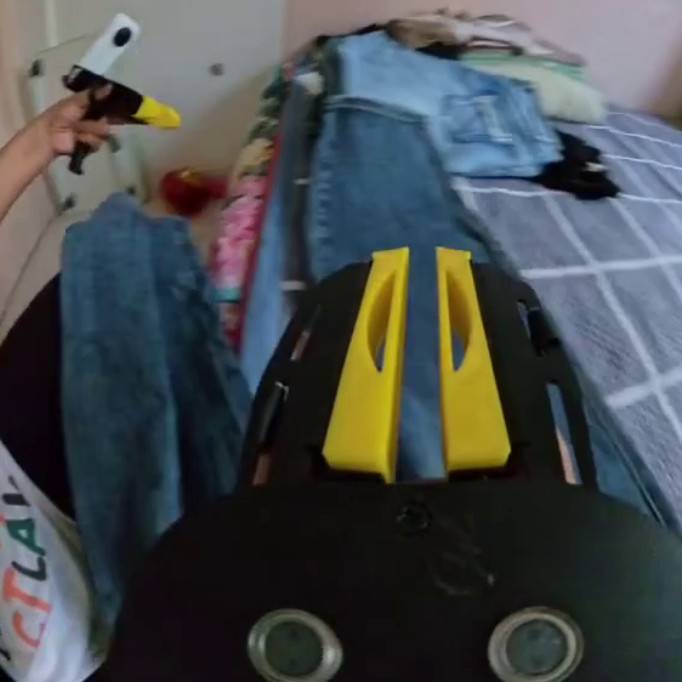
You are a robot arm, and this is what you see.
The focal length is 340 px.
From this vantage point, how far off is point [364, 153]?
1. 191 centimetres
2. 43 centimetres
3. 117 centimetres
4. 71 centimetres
2
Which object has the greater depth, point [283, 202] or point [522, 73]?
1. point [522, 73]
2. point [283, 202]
1
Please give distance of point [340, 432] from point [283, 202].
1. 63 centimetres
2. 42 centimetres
2
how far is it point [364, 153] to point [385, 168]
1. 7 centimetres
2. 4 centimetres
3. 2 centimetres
2
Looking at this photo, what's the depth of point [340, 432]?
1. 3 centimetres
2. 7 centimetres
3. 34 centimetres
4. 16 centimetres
2
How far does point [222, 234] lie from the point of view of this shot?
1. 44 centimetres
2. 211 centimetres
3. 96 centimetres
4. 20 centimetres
1
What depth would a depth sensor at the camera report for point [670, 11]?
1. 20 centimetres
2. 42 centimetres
2
